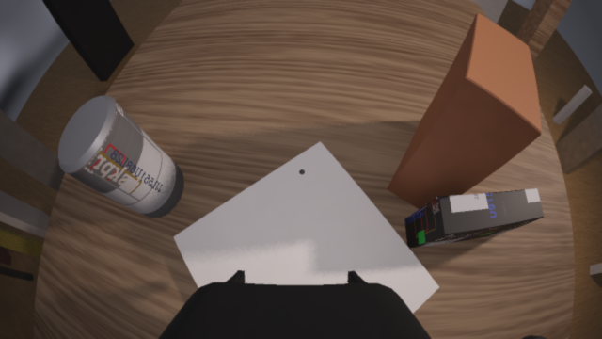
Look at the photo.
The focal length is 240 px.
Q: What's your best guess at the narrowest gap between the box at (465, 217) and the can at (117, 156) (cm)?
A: 22
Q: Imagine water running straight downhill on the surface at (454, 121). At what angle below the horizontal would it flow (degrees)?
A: 90
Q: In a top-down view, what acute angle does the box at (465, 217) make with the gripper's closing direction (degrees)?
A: 0
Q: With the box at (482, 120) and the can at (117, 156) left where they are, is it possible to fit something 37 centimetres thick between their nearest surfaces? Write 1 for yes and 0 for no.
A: 0
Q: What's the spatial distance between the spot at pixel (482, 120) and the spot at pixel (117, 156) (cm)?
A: 22
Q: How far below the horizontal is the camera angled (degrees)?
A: 65
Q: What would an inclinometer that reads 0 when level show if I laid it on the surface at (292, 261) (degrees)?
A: 0
